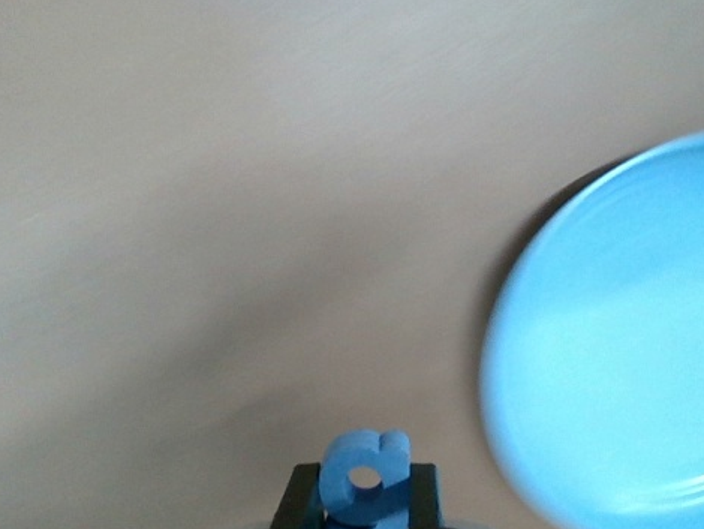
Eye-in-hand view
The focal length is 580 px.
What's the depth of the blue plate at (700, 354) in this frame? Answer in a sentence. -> The distance from the camera to the blue plate at (700, 354) comes out to 26.3cm.
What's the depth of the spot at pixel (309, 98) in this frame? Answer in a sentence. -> The distance from the camera to the spot at pixel (309, 98) comes out to 24.0cm.
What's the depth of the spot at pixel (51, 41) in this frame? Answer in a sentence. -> The distance from the camera to the spot at pixel (51, 41) comes out to 23.6cm.
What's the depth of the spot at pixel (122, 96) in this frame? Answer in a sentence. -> The distance from the camera to the spot at pixel (122, 96) comes out to 24.0cm.
